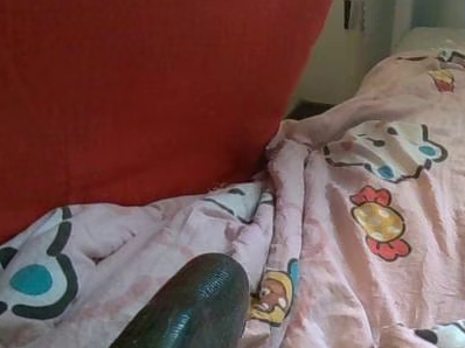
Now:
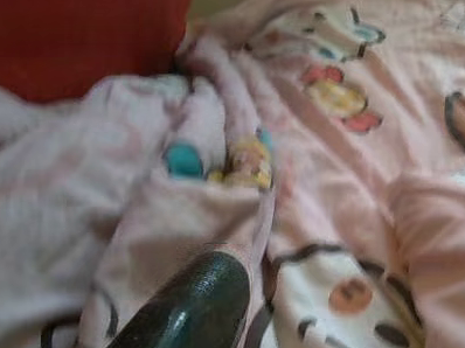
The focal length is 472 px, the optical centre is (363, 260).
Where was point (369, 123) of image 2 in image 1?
[399, 251]
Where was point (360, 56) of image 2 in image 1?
[415, 177]
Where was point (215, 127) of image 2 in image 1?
[258, 256]
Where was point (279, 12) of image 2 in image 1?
[361, 120]
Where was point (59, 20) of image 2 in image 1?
[167, 153]
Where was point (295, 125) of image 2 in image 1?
[327, 252]
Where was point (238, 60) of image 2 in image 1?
[310, 168]
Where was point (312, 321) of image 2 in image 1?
out of view
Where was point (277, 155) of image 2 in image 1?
[300, 286]
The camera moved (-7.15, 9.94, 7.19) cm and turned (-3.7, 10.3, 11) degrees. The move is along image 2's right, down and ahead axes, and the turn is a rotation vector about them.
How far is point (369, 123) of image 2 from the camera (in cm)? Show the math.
Same point in image 1: (399, 251)
Lens distortion: small
Without the rotation = (399, 251) rotated by (3.7, -10.3, -11) degrees = (309, 222)
Parallax in y = 222 − 123 = 99 px
Pixels from centre = 222 − 260 = -38 px
Depth = (focal length × move down − pixels from centre × move ahead) / parallax = (472 × 9.94 − (-38) × 7.19) / 99 = (4691.68 − (-273.22)) / 99 = 4964.9 / 99 = 50.2 cm
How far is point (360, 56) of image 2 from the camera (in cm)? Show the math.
Same point in image 1: (415, 177)
Lens distortion: small
Without the rotation = (415, 177) rotated by (3.7, -10.3, -11) degrees = (311, 145)
Parallax in y = 145 − 56 = 89 px
Pixels from centre = 145 − 260 = -115 px
Depth = (focal length × move down − pixels from centre × move ahead) / parallax = (472 × 9.94 − (-115) × 7.19) / 89 = (4691.68 − (-826.85)) / 89 = 5518.53 / 89 = 62.0 cm
